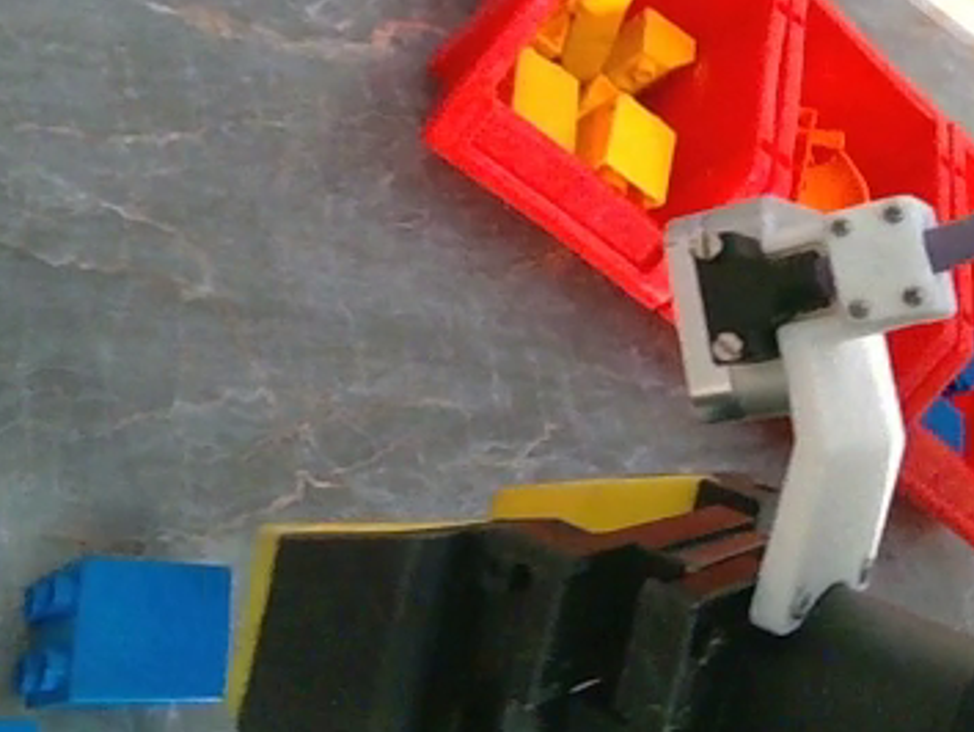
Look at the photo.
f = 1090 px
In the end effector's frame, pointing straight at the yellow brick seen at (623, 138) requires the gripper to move down.
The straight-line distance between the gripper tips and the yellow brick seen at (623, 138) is 337mm.
